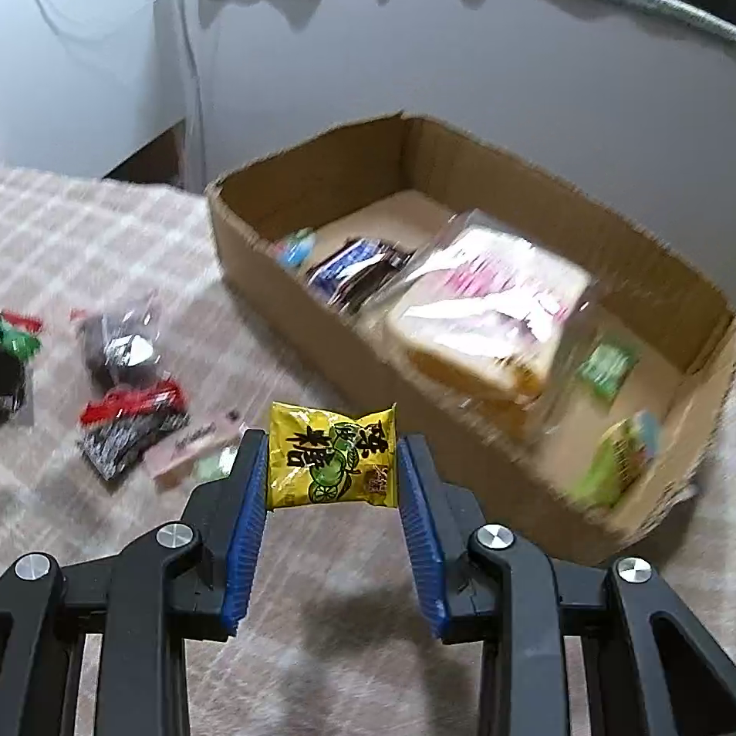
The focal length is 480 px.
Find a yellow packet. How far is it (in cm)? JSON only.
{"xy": [323, 456], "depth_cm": 11.6}
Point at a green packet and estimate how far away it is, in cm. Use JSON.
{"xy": [606, 369], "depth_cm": 21.6}
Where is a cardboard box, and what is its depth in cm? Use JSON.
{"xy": [392, 177], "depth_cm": 33.2}
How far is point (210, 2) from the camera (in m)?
0.601
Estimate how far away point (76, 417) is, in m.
0.215
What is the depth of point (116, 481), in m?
0.193
